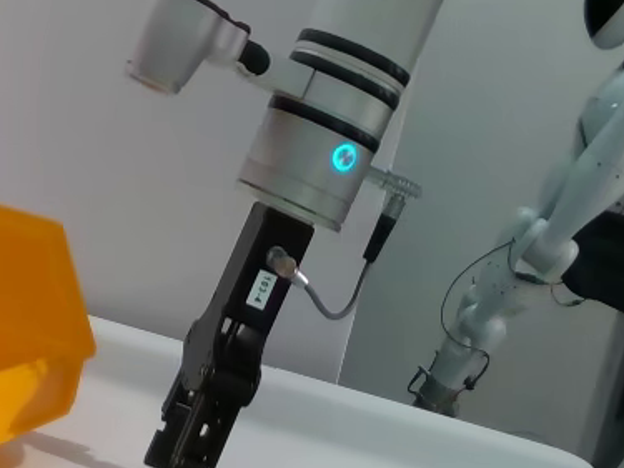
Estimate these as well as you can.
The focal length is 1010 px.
how far between the spot at pixel (x=168, y=52) and the spot at pixel (x=148, y=352)
Options: 15.3 centimeters | 23.8 centimeters | 37.1 centimeters | 9.8 centimeters

37.1 centimeters

Between the spot at pixel (x=481, y=44) and the spot at pixel (x=160, y=442), what's closest to the camera?
Options: the spot at pixel (x=160, y=442) | the spot at pixel (x=481, y=44)

the spot at pixel (x=160, y=442)

I'd like the distance from the camera to the spot at pixel (x=148, y=352).
Options: 155.5 centimeters | 77.2 centimeters

77.2 centimeters

Report the depth value at the spot at pixel (x=405, y=318).
Options: 148.7 centimeters | 562.7 centimeters | 231.7 centimeters | 361.1 centimeters

231.7 centimeters

What is the depth value of the spot at pixel (x=152, y=380)?
Options: 124.5 centimeters | 390.6 centimeters | 220.5 centimeters | 70.3 centimeters

70.3 centimeters

The spot at pixel (x=168, y=52) — depth?
Options: 92.1 centimeters | 388.4 centimeters | 189.1 centimeters | 44.8 centimeters

44.8 centimeters

What's the camera depth reading for the spot at pixel (x=523, y=323)?
Options: 134.3 centimeters | 362.2 centimeters | 81.8 centimeters | 220.5 centimeters

220.5 centimeters

What's the length of the vector from the spot at pixel (x=152, y=380) to the spot at pixel (x=523, y=323)?
Options: 56.9 centimeters | 95.7 centimeters | 160.8 centimeters

160.8 centimeters

